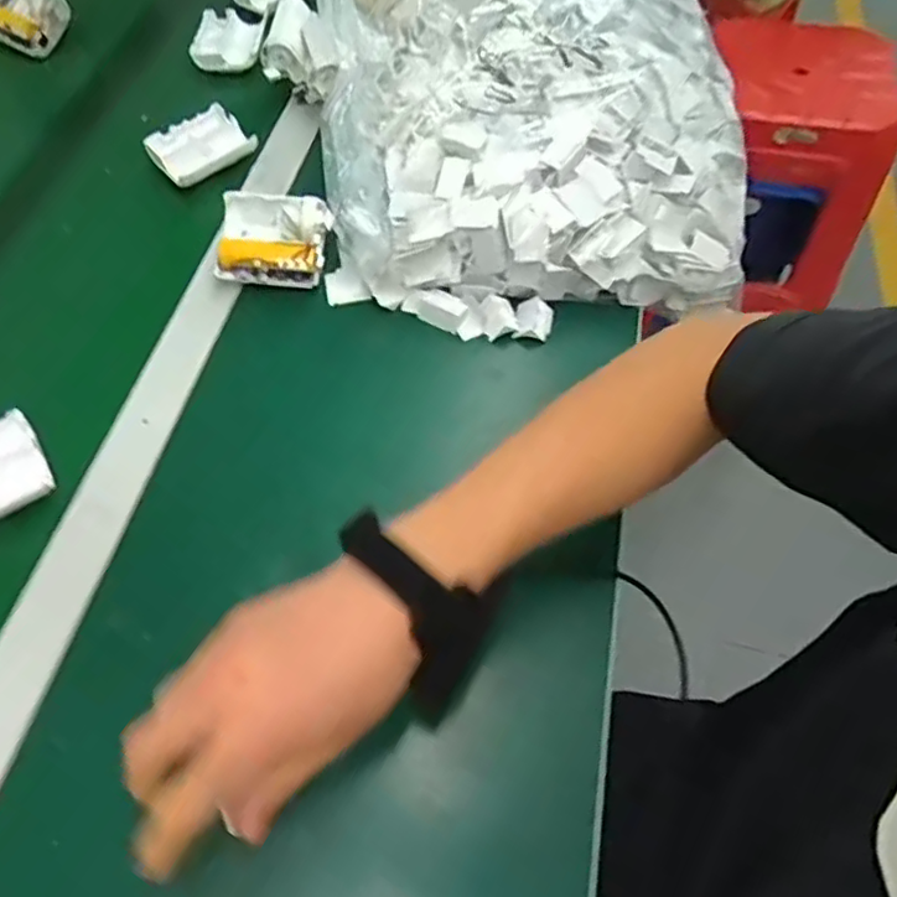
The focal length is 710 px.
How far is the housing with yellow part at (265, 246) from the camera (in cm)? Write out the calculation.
Edges: (217, 240), (326, 240)
Real size ≈ 8.3 cm
Size in the image = 326 − 217 = 109 px
Distance = focal length × real size / size in the image = 710 × 8.3 / 109 = 54.1 cm
